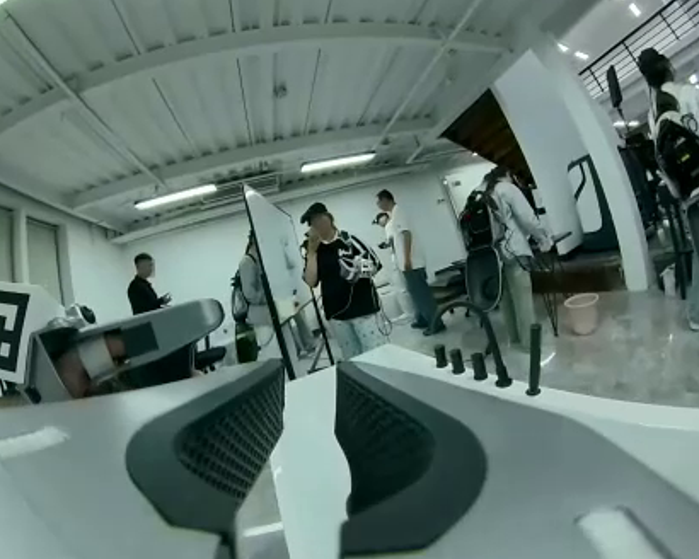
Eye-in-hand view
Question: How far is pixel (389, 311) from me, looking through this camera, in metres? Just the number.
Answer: 4.098

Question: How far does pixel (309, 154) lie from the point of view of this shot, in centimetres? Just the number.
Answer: 351.6

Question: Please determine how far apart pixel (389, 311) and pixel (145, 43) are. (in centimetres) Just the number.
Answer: 423.2

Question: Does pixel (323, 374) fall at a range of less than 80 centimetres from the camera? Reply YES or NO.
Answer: NO

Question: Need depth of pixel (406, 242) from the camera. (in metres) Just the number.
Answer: 2.751

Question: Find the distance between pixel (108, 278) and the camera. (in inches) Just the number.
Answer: 113.3

